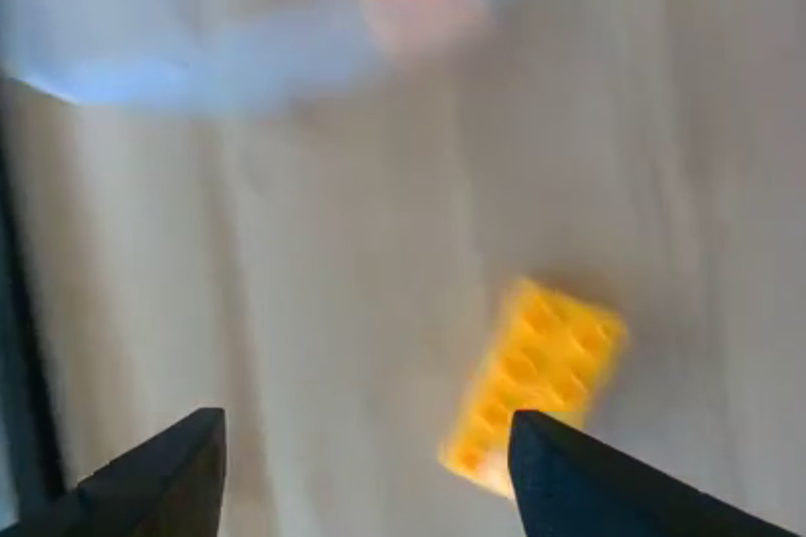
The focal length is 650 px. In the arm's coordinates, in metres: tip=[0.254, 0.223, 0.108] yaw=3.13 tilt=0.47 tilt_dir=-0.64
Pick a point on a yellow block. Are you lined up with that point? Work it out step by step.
Yellow block: pixel (562, 337)
Spot straight below the gripper: (484, 360)
Error right in the image ≈ 0.025 m
Error up in the image ≈ 0.010 m
Image right, in the arm's axes = (cos(yaw), sin(yaw)) = (cos(3.13), sin(3.13)) = (-1.000, 0.012)
Image up, in the arm's axes = (-sin(yaw), cos(yaw)) = (-0.012, -1.000)
Move = error right × image right + error up × image up = 0.025 × (-1.000, 0.012) + 0.010 × (-0.012, -1.000) = (-0.025, -0.010) m
Target = tip + move = (0.254, 0.223) + (-0.025, -0.010) = (0.229, 0.213) m
Length of the move = √((-0.025)² + (-0.010)²) = 0.027 m
Lined up (within 0.02 m)? 0.027 ≥ 0.02, so no
